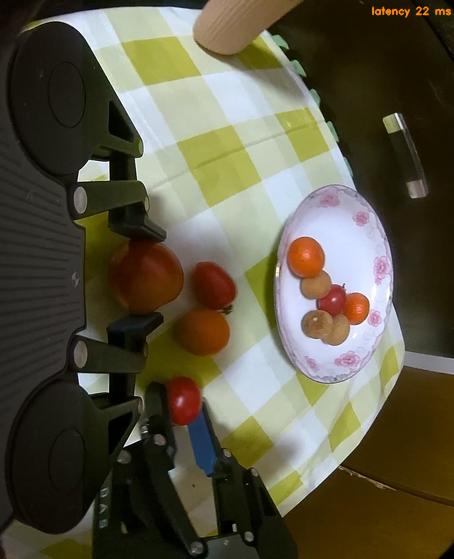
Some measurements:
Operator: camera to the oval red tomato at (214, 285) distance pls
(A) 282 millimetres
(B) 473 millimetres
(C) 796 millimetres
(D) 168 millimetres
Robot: D
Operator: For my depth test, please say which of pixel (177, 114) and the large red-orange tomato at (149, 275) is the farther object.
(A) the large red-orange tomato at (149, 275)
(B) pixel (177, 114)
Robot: B
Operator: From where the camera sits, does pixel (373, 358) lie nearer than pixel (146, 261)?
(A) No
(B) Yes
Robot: A
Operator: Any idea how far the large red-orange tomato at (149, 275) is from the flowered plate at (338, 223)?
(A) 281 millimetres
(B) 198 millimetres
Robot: B
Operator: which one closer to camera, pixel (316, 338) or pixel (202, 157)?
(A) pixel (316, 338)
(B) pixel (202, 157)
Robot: B
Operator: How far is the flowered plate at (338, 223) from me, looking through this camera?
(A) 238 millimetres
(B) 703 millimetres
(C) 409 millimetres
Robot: A
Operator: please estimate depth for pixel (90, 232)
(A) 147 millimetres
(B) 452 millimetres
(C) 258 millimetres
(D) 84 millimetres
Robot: A
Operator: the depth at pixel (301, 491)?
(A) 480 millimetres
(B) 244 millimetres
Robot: B
